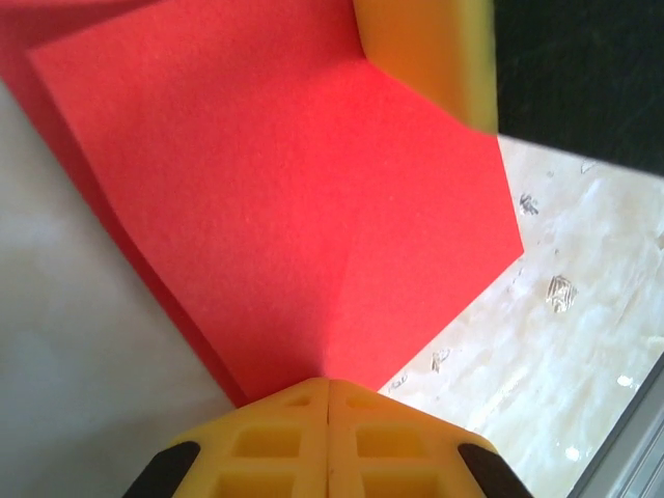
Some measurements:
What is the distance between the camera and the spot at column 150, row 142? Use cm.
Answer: 6.6 cm
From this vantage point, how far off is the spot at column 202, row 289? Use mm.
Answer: 76 mm
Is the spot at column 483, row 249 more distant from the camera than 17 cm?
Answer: nope
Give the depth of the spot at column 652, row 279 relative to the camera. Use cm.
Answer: 20.0 cm
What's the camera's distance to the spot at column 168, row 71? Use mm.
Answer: 66 mm
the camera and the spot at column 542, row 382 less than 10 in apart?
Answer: yep
